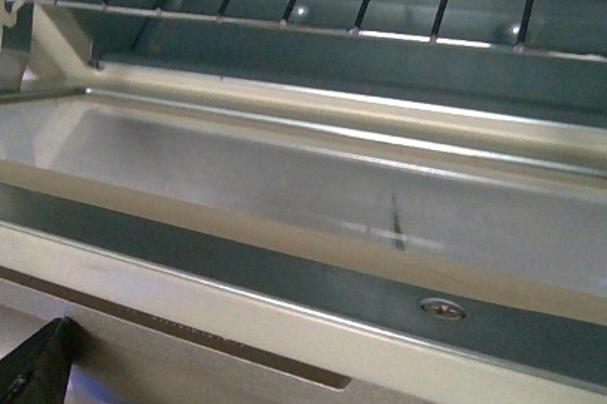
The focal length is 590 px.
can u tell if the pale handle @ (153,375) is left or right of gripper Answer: left
